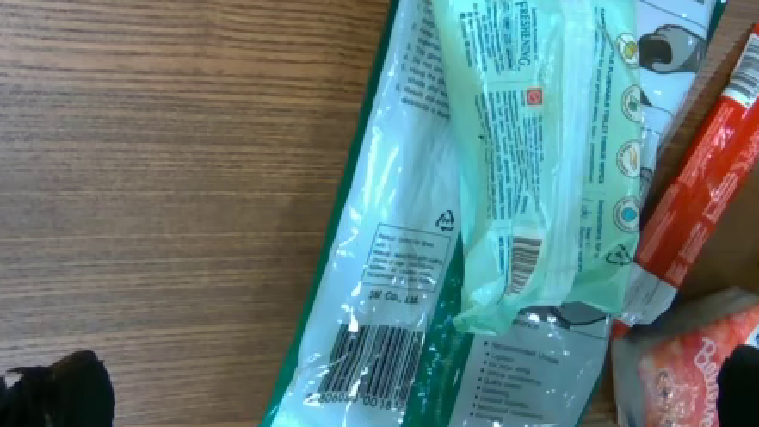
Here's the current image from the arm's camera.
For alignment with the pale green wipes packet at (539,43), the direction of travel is right.
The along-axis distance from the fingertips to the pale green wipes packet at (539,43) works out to 10.9 centimetres.
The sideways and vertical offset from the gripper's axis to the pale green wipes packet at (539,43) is 3.5 centimetres to the right and 3.4 centimetres up.
